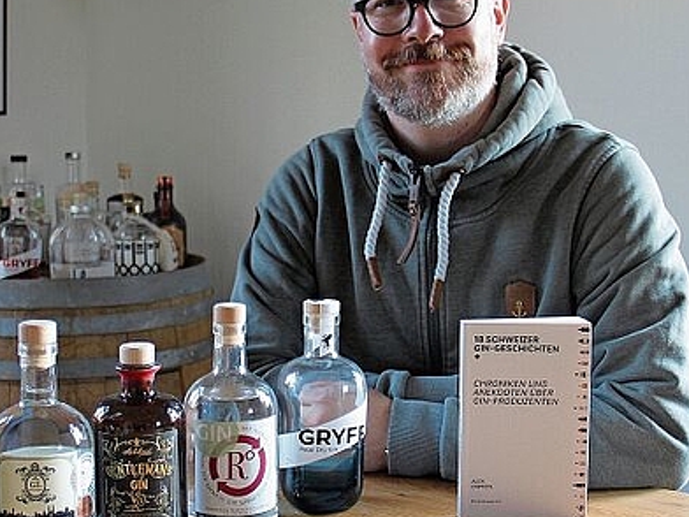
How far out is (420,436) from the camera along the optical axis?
1.15 metres

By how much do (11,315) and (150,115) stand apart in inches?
33.7

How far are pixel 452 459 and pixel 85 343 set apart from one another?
0.88m

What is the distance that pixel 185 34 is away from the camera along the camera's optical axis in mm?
2498

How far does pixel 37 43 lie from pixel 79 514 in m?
1.87

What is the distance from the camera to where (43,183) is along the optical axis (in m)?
2.55

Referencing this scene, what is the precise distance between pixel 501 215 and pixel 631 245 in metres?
0.17

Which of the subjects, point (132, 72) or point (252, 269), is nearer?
point (252, 269)

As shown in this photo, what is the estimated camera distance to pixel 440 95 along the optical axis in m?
1.39

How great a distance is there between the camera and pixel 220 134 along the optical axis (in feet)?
8.08

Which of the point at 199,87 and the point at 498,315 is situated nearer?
the point at 498,315

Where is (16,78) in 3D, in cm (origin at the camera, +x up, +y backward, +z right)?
(39, -247, -71)

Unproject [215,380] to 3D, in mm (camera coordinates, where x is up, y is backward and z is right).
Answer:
(-101, -937, -107)

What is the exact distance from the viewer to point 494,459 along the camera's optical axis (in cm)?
101

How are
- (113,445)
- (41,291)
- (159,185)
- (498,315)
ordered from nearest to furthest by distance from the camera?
(113,445)
(498,315)
(41,291)
(159,185)

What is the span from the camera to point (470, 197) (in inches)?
55.4

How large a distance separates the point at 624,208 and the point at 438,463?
15.6 inches

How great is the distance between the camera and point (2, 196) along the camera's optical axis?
7.84ft

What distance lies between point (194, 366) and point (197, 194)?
0.65m

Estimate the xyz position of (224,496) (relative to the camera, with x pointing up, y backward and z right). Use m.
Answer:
(-0.20, -0.94, -0.10)

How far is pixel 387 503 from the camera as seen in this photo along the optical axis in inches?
41.9

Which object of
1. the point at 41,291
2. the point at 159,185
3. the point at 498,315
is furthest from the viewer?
the point at 159,185
